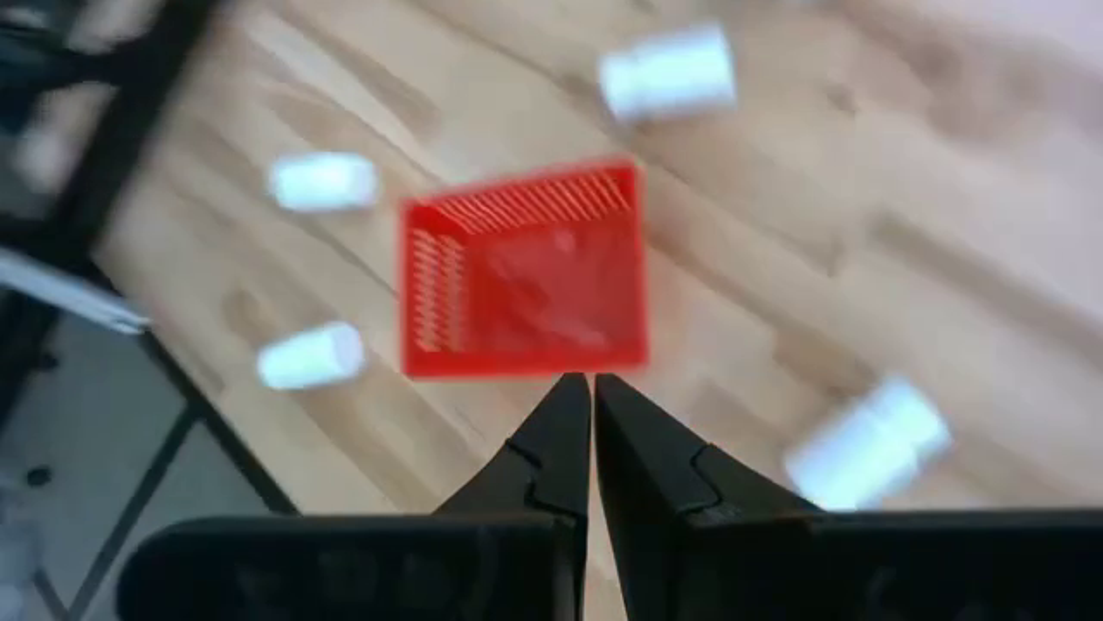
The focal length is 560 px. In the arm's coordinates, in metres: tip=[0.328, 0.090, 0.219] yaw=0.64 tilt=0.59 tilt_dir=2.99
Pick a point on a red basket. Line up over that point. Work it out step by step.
Red basket: at (523, 247)
Where the gripper would land: (741, 359)
Gap right in the image: about -0.138 m
Gap up in the image: about 0.072 m
Image right, in the arm's axes = (cos(yaw), sin(yaw)) = (cos(0.64), sin(0.64)) = (0.802, 0.597)
Image up, in the arm's axes = (-sin(yaw), cos(yaw)) = (-0.597, 0.802)
Move = gap right * image right + gap up * image up = -0.138 * (0.802, 0.597) + 0.072 * (-0.597, 0.802) = (-0.154, -0.025) m
New position = tip + move = (0.328, 0.090) + (-0.154, -0.025) = (0.174, 0.065) m
Length of the move = sqrt((-0.154)^2 + (-0.025)^2) = 0.156 m
Lined up to begin with (within 0.02 m)? 0.156 >= 0.02, so no
